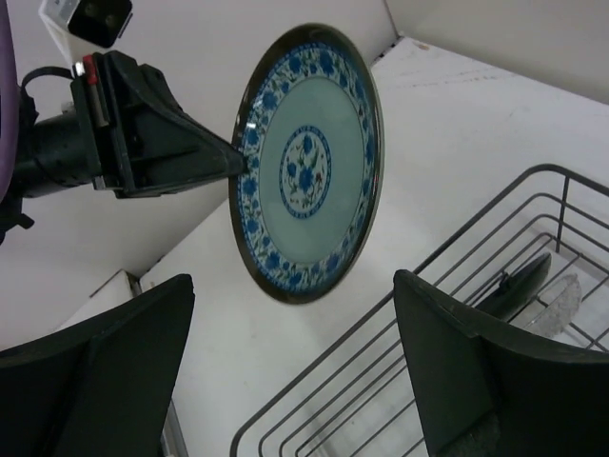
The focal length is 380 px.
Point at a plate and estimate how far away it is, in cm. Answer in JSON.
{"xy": [307, 133], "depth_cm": 21.5}
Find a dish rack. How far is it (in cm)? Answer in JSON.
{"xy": [349, 405], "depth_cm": 42.7}
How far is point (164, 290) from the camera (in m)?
0.121
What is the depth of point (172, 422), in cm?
52.7
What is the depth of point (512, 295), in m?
0.274
